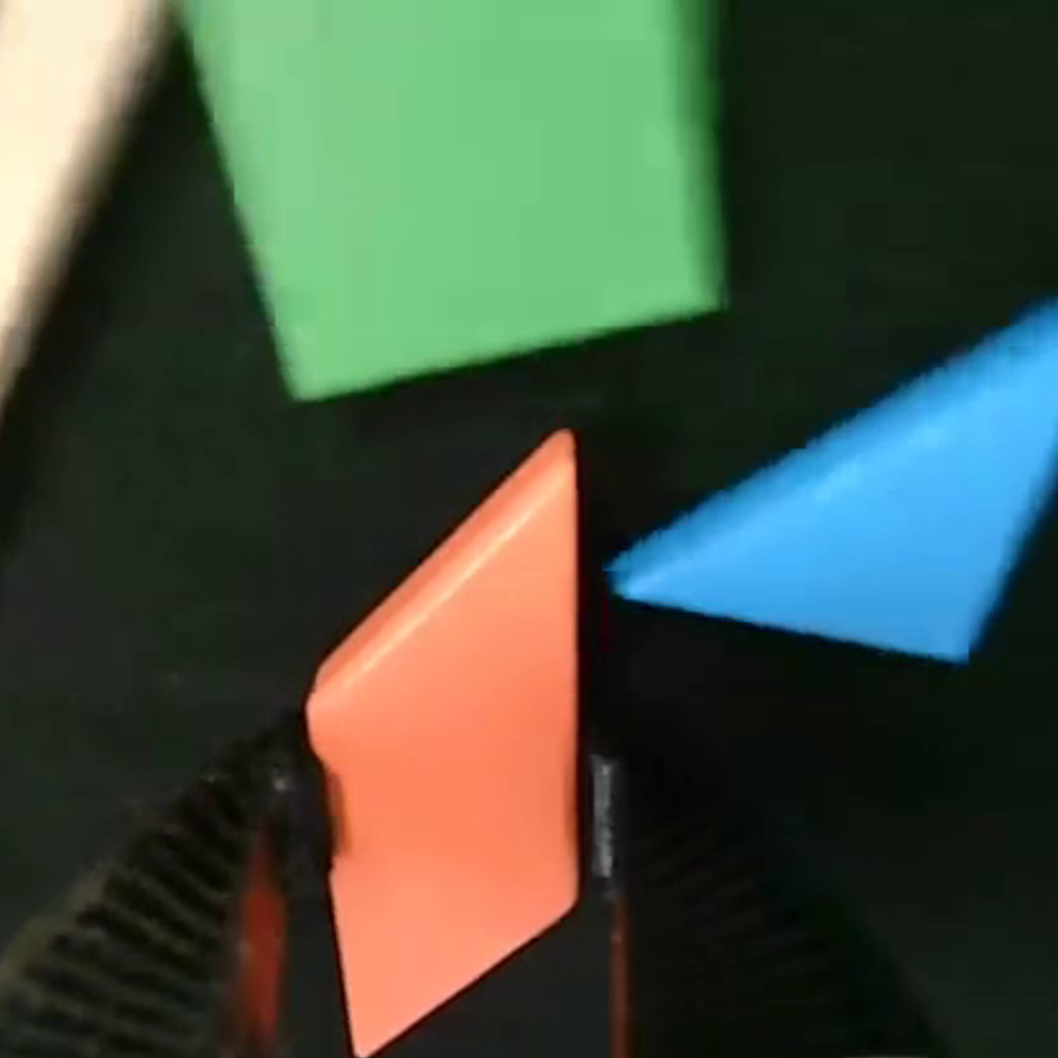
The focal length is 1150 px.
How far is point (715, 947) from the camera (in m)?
0.090
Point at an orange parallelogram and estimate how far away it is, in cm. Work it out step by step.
Location: (442, 712)
Edges: (314, 745), (574, 745)
Apparent size = 574 − 314 = 260 px
Real size ≈ 2.6 cm
Depth = focal length × real size ÷ apparent size = 1150 × 2.6 ÷ 260 = 11.5 cm
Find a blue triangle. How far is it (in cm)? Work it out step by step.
Location: (883, 534)
Edges: (855, 422), (977, 633)
Apparent size = √((977 − 855)² + (633 − 422)²) = 244 px
Real size ≈ 2.3 cm
Depth = focal length × real size ÷ apparent size = 1150 × 2.3 ÷ 244 = 10.8 cm
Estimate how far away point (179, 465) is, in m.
0.109
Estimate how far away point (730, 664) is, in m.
0.118
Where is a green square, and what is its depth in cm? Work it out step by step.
Location: (475, 179)
Edges: (239, 199), (709, 163)
Apparent size = √((709 − 239)² + (199 − 163)²) = 471 px
Real size ≈ 3.6 cm
Depth = focal length × real size ÷ apparent size = 1150 × 3.6 ÷ 471 = 8.8 cm
